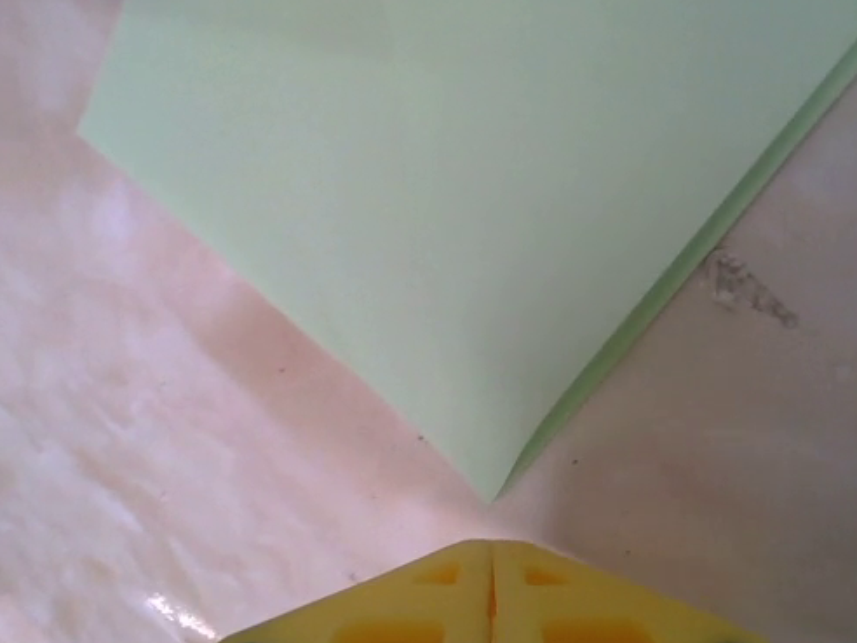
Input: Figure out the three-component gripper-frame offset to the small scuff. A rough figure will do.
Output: right: 28 mm; up: 41 mm; forward: 3 mm
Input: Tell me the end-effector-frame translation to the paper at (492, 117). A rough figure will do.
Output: left: 1 mm; up: 57 mm; forward: 19 mm
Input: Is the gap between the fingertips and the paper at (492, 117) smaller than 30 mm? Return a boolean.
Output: false
